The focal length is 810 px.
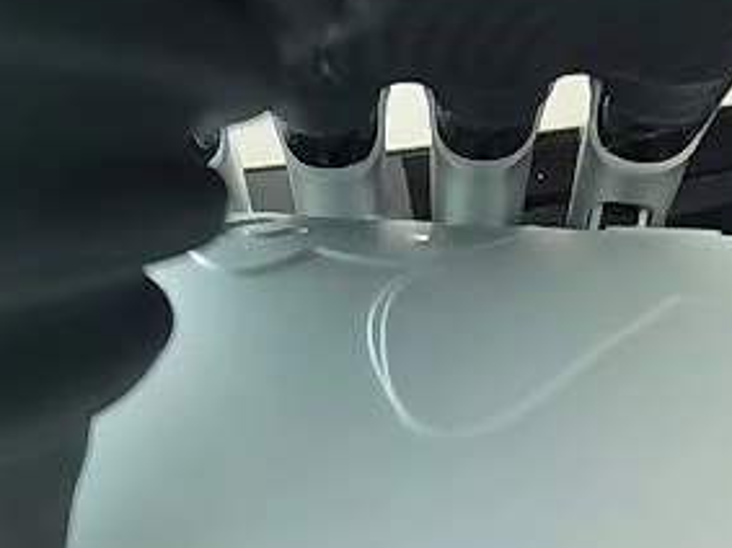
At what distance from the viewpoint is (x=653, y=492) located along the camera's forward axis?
0.305 feet

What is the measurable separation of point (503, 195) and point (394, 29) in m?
0.057

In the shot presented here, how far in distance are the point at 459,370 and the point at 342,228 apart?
25 mm

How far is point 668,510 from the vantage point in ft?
0.302

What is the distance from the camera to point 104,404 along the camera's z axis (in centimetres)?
6.7

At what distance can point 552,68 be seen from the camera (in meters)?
0.090

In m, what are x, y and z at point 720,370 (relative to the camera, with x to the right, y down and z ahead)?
(0.044, 0.012, 0.097)

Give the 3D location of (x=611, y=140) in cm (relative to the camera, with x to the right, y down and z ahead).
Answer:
(3.5, -1.8, 11.7)

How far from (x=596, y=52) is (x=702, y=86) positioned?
1.4 centimetres

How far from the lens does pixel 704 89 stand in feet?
0.304

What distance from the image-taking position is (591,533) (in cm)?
9.2

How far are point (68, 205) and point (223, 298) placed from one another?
4.7 centimetres

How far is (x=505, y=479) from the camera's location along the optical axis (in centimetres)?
9.4

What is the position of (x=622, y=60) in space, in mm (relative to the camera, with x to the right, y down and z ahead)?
(26, -21, 87)

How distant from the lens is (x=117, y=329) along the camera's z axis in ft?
0.214

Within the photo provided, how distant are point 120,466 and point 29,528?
32 mm

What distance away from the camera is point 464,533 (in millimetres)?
93
